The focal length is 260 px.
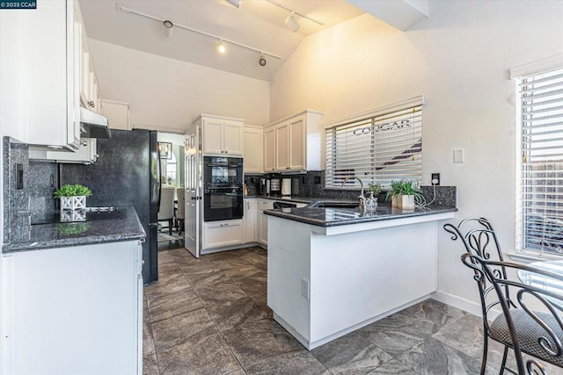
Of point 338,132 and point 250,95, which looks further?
point 250,95

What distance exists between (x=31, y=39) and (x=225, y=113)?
3.91 m

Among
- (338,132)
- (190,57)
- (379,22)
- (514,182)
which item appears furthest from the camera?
(190,57)

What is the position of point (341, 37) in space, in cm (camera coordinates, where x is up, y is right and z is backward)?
(213, 85, -371)

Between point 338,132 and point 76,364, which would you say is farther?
point 338,132

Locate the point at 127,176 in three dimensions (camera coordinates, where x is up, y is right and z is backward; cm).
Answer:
(12, -171, -290)

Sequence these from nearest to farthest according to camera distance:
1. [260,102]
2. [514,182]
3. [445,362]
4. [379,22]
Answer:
1. [445,362]
2. [514,182]
3. [379,22]
4. [260,102]

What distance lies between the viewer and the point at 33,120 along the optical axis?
4.16 ft

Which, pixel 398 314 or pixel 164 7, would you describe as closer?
pixel 398 314

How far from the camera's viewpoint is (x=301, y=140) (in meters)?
4.07

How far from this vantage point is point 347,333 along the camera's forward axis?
6.64 feet

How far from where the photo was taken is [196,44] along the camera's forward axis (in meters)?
4.27

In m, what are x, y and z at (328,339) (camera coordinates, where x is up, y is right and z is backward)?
(-1.12, 0.35, -1.92)

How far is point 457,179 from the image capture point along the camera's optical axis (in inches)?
96.9

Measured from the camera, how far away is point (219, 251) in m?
4.38

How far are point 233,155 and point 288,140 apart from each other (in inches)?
37.7

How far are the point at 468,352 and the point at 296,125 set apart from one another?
11.0ft

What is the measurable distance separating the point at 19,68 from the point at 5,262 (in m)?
0.88

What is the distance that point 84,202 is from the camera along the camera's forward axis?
1902 mm

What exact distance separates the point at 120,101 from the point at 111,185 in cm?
200

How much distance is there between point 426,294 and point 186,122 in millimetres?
4404

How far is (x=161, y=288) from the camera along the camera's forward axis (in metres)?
2.92

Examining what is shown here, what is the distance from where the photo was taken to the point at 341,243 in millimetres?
1932
